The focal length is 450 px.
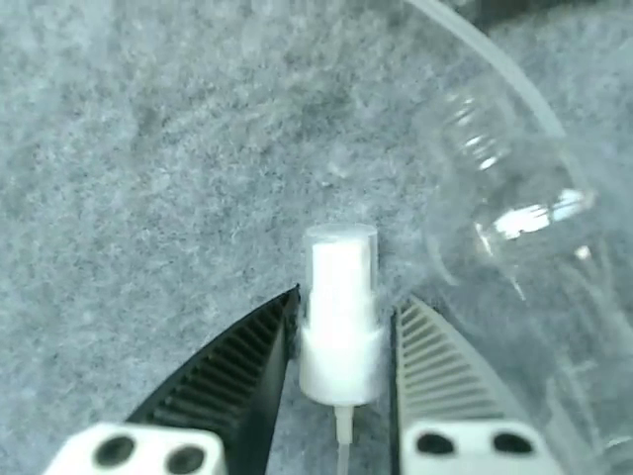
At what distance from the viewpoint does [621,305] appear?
0.368ft

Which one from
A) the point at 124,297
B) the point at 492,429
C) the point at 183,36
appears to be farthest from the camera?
the point at 124,297

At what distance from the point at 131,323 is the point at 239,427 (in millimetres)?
62

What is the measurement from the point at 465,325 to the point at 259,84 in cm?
8.0

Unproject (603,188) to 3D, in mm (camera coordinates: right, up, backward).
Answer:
(67, 11, -105)

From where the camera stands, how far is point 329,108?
106 mm

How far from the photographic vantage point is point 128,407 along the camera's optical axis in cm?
13.7

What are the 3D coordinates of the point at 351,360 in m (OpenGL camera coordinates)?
(0.008, -0.029, -0.105)

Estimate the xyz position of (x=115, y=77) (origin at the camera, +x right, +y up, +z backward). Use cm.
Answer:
(-4.9, 3.9, -11.0)

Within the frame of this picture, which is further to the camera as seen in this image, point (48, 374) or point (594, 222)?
point (48, 374)

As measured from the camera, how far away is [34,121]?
0.12m

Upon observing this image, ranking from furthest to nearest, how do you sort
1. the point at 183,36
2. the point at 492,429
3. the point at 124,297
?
the point at 124,297
the point at 183,36
the point at 492,429

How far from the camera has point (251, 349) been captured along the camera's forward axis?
0.339ft

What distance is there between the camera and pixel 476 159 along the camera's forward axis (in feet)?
0.35

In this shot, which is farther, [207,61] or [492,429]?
[207,61]

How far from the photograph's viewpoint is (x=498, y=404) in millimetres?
83

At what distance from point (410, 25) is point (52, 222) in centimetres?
10.5

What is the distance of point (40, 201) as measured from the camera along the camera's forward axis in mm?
121

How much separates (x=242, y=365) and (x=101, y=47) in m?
0.08

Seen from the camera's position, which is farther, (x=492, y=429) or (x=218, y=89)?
(x=218, y=89)

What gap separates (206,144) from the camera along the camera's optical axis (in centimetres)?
11.2

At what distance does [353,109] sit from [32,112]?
0.269ft

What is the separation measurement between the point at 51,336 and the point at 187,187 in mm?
64
